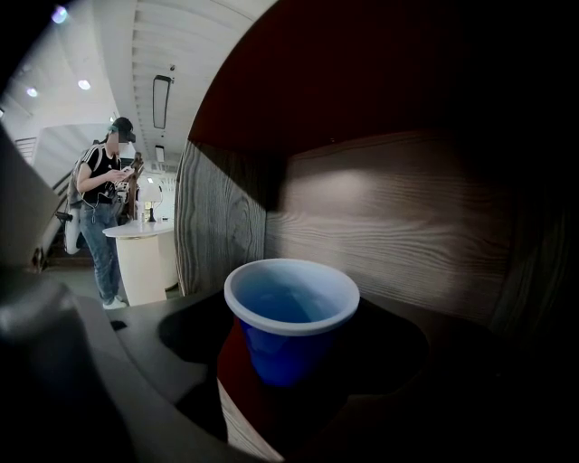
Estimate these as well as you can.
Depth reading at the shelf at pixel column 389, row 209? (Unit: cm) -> 10.6
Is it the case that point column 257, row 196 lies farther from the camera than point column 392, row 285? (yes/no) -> yes
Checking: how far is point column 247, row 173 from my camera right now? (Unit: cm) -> 20.2
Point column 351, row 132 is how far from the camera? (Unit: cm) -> 11.6
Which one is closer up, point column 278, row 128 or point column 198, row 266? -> point column 278, row 128
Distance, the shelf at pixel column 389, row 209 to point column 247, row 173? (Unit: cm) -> 19.6
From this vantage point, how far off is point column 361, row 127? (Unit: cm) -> 10.5
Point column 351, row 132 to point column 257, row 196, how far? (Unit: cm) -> 16.3
